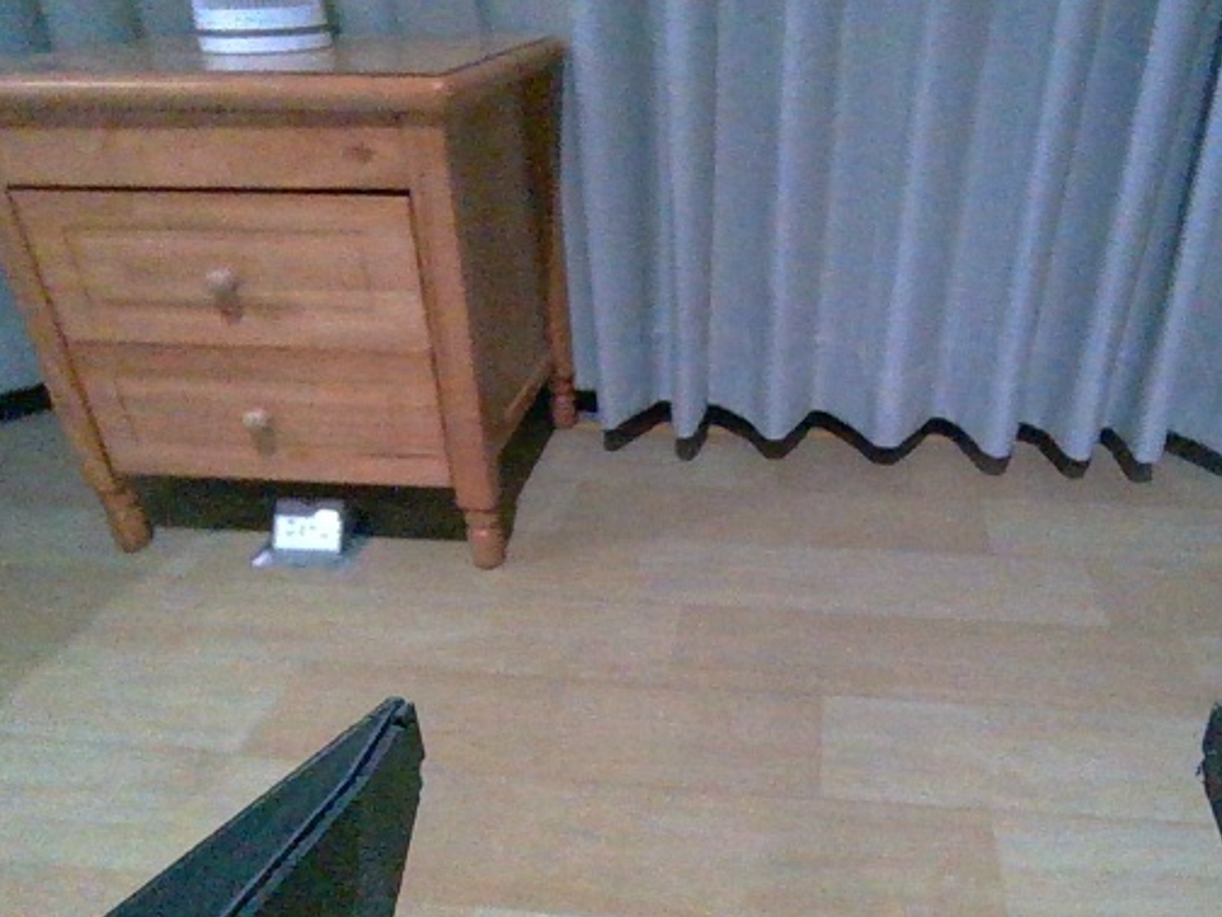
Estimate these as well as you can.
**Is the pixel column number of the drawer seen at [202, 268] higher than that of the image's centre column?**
no

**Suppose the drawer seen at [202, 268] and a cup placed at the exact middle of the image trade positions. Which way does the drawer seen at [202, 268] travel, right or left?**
right

